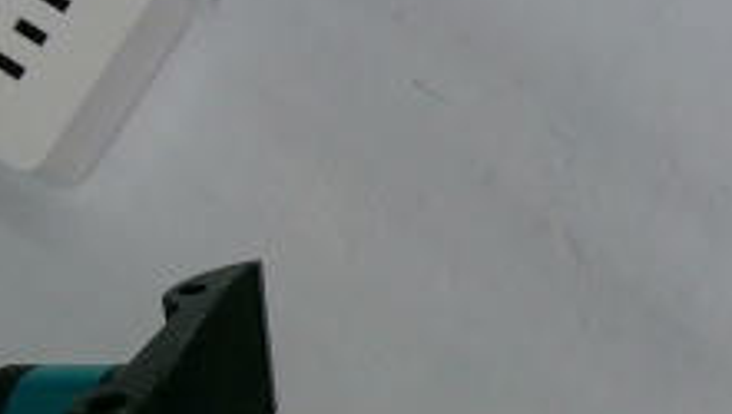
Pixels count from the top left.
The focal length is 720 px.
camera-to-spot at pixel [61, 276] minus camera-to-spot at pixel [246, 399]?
Something like 19.0 centimetres.

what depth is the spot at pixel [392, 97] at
I'd estimate 27.9 centimetres.

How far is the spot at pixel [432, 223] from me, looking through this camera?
The spot at pixel [432, 223] sits about 27.1 centimetres away.

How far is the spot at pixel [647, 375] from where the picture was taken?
25.4 centimetres from the camera.

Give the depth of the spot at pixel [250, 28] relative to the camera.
28.9 centimetres or so.

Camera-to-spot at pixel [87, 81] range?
Somewhere near 26.3 centimetres.

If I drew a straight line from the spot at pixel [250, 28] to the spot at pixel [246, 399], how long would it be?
The distance is about 21.6 centimetres.

